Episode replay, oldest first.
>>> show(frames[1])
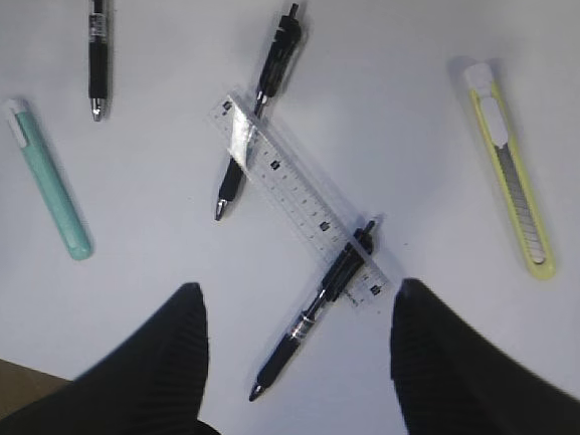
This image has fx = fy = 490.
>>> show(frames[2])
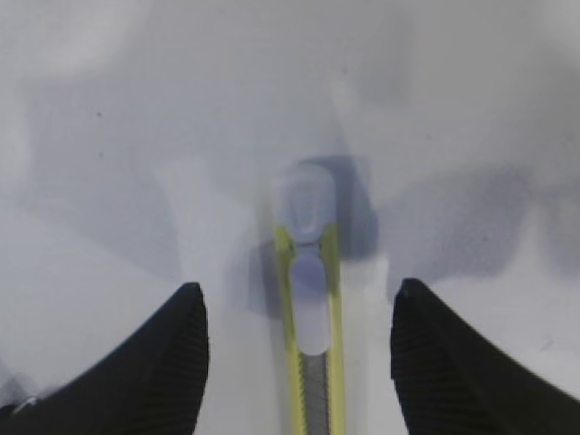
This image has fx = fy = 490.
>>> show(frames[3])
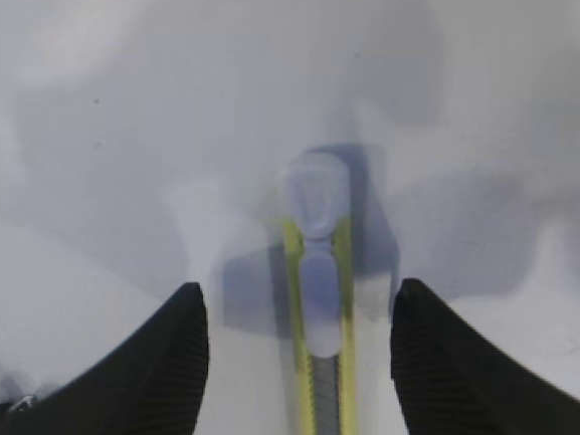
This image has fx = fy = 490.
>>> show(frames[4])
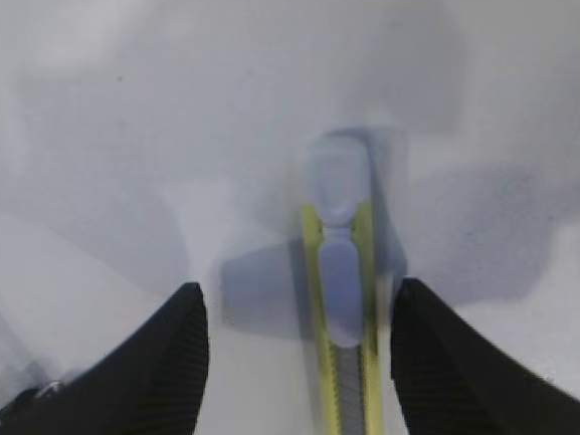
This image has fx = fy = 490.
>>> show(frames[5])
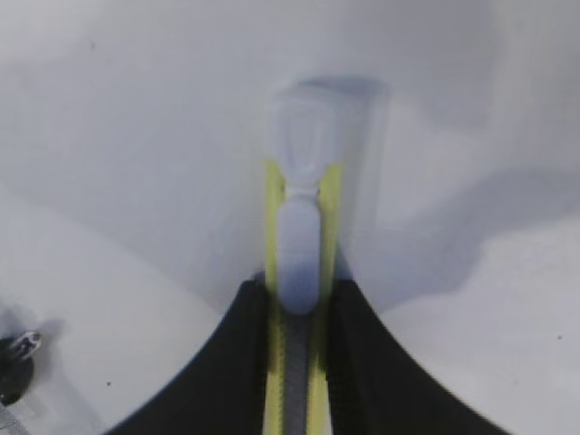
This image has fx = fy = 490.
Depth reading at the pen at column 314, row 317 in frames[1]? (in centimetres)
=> 32.0 cm
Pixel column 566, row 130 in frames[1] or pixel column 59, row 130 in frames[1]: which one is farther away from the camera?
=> pixel column 59, row 130 in frames[1]
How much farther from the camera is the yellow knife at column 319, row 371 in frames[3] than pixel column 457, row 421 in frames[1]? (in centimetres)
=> 4.7 cm
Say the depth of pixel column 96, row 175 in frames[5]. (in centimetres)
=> 11.1 cm
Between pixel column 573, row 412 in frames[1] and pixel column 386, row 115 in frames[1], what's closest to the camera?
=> pixel column 573, row 412 in frames[1]
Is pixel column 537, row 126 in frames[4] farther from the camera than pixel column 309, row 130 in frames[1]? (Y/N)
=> N
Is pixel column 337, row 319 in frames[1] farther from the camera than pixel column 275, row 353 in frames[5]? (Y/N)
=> Y
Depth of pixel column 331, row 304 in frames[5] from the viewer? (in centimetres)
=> 10.6 cm
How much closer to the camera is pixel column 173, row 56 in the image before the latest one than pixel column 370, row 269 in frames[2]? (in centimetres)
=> 2.5 cm
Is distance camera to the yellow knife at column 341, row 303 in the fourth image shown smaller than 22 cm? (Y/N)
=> Y
